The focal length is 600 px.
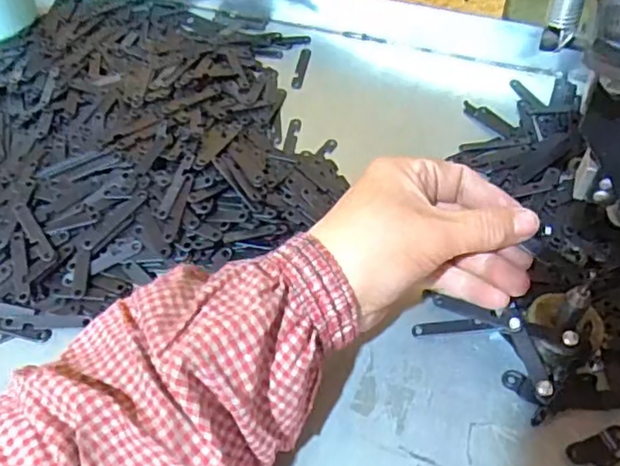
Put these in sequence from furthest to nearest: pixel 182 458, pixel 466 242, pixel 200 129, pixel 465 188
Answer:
pixel 200 129 > pixel 465 188 > pixel 466 242 > pixel 182 458

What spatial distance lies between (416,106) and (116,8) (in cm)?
30.5

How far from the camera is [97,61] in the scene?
0.504 m

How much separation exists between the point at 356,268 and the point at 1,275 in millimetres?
234

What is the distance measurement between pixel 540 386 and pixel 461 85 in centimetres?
26.6

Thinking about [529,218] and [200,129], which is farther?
[200,129]

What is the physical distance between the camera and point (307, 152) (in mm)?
436

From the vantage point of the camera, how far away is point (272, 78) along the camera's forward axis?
0.489 metres

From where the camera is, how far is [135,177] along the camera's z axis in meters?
0.397

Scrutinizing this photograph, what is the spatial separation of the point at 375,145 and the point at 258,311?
0.237 m

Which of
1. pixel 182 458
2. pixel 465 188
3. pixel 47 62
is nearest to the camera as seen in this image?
pixel 182 458

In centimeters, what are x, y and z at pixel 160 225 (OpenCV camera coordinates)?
(-9.4, -0.5, 37.5)

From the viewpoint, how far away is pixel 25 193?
0.402m

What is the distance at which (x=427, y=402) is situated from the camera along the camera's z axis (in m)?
0.320

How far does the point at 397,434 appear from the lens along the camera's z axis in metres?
0.310

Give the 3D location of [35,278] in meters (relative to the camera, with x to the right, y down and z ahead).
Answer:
(-0.168, 0.028, 0.365)

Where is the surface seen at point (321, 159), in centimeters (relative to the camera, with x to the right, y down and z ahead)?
(0.8, -5.3, 43.0)

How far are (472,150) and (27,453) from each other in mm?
343

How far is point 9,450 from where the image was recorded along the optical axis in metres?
0.231

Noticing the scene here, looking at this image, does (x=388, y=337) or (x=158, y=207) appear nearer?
(x=388, y=337)

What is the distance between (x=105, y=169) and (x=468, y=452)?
11.30 inches

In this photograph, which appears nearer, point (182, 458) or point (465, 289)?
point (182, 458)

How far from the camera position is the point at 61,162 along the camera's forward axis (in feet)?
1.374
